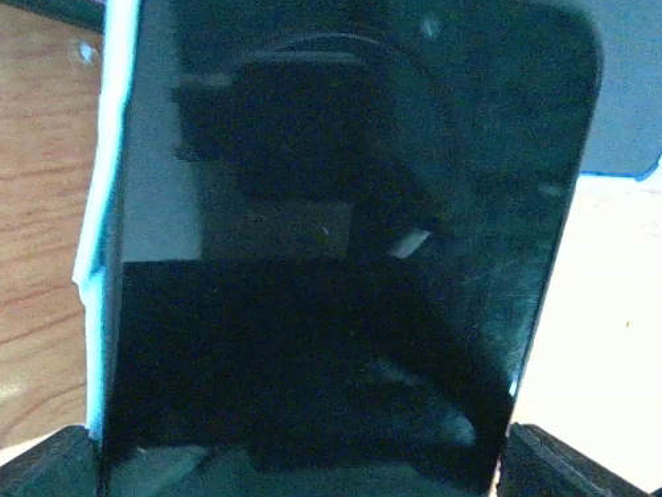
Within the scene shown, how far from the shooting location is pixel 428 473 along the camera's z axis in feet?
0.299

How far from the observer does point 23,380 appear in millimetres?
94

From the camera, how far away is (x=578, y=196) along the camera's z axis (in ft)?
0.530

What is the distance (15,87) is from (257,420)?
69 mm

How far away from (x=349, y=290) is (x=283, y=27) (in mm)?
42

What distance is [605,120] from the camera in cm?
14.2

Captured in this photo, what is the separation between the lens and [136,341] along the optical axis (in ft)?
0.270

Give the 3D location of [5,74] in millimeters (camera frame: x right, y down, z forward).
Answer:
(-54, -29, 82)

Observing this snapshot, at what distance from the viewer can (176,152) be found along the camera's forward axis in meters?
0.078

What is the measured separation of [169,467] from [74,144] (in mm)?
59

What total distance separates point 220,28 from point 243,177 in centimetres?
2.2

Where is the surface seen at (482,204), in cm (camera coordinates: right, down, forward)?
(2.5, -0.7, 8.9)

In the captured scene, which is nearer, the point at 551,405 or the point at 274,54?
the point at 274,54

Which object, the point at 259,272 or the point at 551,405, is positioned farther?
the point at 551,405

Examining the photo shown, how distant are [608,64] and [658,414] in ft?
0.520

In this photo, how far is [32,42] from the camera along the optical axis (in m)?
0.083

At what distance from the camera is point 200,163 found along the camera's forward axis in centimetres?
7.9

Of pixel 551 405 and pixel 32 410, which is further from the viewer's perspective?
pixel 551 405

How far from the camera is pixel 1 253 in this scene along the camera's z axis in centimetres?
8.8

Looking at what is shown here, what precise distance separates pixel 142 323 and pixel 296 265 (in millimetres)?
27

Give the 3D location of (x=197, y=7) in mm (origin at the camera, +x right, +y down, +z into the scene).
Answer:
(-19, -35, 74)
